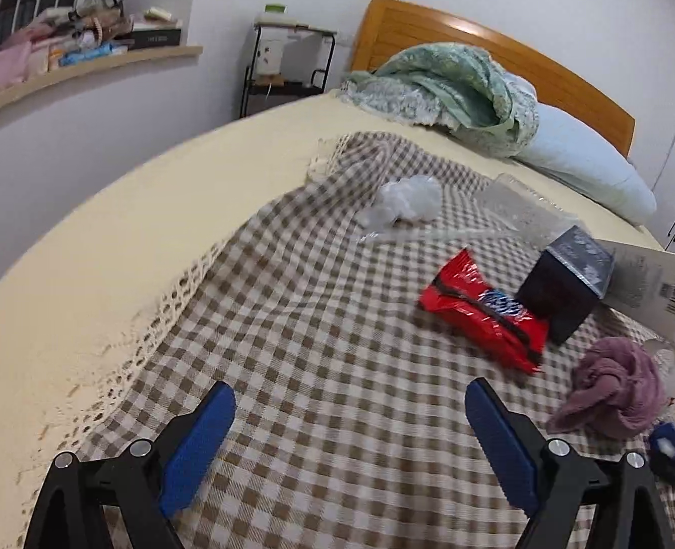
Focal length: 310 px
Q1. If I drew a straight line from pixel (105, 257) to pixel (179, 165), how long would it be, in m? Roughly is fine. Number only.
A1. 0.19

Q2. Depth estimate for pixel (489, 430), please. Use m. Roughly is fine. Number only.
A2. 0.08

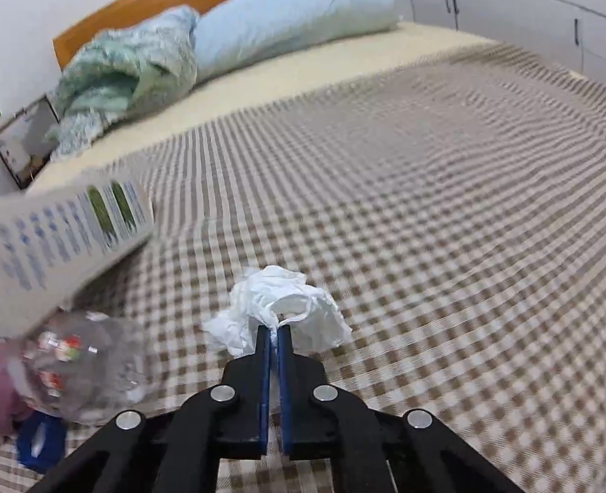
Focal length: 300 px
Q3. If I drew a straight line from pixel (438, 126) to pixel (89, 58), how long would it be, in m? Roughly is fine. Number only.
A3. 0.93

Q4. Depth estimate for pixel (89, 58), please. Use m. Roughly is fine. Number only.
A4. 0.59

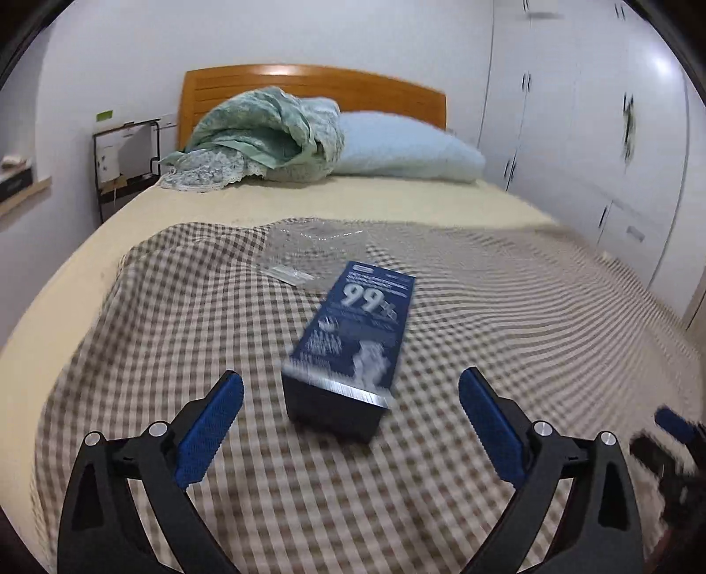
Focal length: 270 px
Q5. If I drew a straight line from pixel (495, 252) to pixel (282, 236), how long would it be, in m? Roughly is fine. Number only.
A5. 0.42

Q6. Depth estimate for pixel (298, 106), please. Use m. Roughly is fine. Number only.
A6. 0.68

